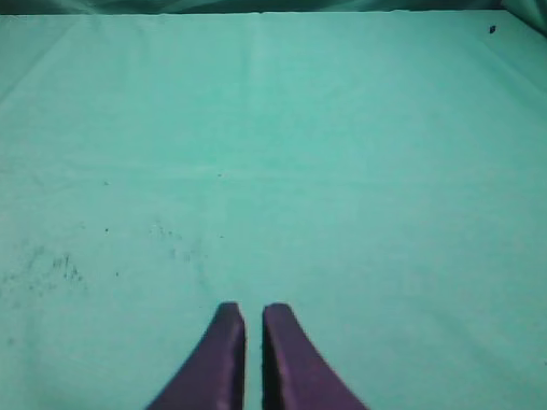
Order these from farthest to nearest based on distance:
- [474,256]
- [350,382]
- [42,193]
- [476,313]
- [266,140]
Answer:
[266,140], [42,193], [474,256], [476,313], [350,382]

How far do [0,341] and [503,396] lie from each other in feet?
0.846

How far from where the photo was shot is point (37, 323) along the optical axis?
29.5cm

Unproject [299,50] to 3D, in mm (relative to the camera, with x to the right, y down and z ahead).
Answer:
(29, -170, 574)

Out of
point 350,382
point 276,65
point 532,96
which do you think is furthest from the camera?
point 276,65

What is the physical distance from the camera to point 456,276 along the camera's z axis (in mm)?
319

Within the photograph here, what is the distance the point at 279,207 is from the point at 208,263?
7.0 centimetres

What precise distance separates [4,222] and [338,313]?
0.776 feet

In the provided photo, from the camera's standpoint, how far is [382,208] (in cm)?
36.7

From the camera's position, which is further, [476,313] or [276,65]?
[276,65]

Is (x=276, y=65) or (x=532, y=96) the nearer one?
(x=532, y=96)

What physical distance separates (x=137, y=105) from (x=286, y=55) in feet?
0.575

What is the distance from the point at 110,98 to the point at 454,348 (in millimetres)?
376

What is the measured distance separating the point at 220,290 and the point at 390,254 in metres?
0.108

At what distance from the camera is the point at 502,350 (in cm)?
27.9

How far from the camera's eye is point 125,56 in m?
0.574

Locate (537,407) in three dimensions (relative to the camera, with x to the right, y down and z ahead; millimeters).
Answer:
(122, 93, 255)

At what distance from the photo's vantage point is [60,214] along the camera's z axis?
14.49 inches

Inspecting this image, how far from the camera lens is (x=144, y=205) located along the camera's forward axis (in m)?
0.375

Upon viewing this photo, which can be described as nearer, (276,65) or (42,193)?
(42,193)

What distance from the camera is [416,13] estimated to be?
64.4 cm

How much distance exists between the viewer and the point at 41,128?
0.459 m

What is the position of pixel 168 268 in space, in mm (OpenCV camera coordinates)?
(-65, 39, 327)
